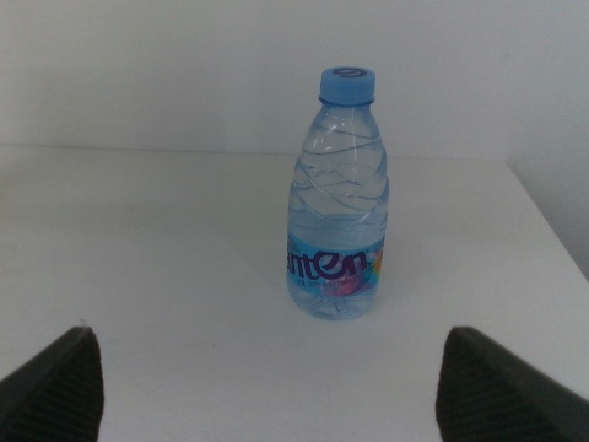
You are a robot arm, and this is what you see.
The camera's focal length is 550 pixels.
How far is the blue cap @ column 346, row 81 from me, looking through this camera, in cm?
31.1 cm
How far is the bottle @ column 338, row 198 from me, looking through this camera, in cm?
33.9 cm
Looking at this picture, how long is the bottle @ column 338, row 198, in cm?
16.5 cm
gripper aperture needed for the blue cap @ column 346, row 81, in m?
0.029 m
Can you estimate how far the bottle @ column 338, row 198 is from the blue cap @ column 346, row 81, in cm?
7.0 cm
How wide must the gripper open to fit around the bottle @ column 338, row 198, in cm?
6.1 cm
